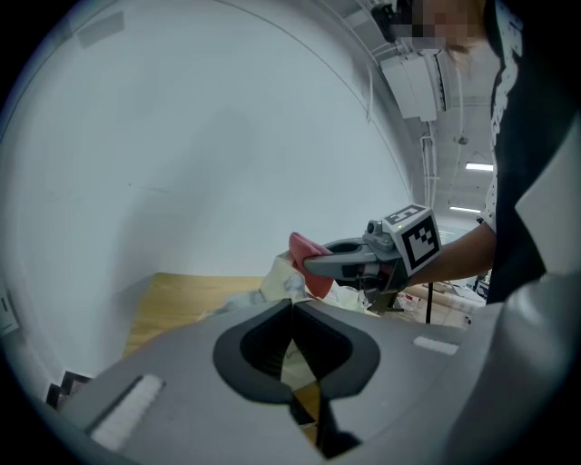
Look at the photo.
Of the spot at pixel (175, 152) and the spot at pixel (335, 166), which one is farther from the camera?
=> The spot at pixel (335, 166)
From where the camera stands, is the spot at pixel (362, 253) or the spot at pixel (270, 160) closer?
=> The spot at pixel (362, 253)
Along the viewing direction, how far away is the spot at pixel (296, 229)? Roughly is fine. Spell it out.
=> Twenty-five inches
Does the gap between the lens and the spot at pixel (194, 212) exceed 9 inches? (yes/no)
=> Yes
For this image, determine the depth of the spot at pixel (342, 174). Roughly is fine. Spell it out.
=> Thirty-one inches
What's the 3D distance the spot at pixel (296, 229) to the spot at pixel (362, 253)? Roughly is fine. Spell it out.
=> Eighteen inches
